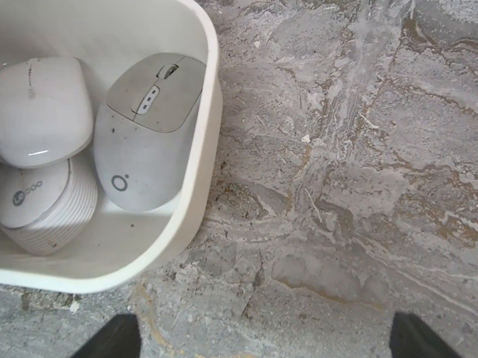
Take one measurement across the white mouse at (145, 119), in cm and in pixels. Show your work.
True span ≈ 10.5 cm
Edge pixels: (128, 210), (159, 53)
Apparent span = √((159 − 128)² + (210 − 53)²) = 160 px
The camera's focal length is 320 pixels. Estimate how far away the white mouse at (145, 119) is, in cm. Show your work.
Depth = focal length × true span ÷ apparent span = 320 × 10.5 ÷ 160 = 21.0 cm
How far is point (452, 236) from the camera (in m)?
0.197
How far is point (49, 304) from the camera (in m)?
0.209
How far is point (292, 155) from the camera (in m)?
0.225
